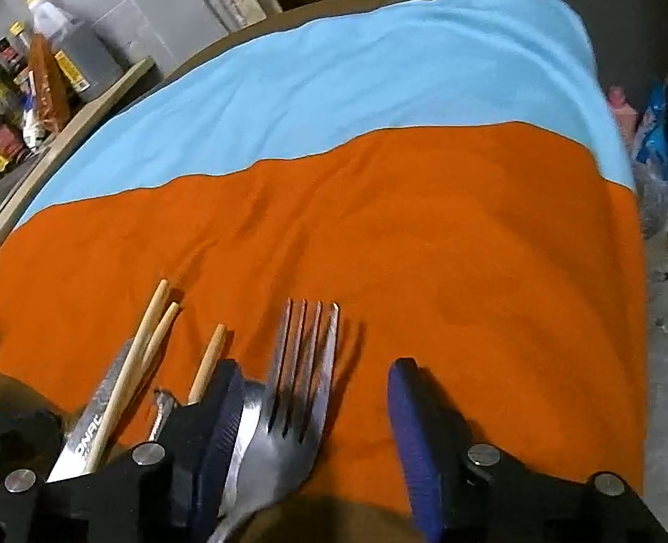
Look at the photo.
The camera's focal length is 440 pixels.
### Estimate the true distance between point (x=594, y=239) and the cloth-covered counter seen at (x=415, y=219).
roughly 0.067 meters

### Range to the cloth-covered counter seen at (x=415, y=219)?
roughly 0.157 meters

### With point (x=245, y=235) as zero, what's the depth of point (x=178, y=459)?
roughly -0.119 meters

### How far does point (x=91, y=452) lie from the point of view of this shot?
roughly 0.140 meters

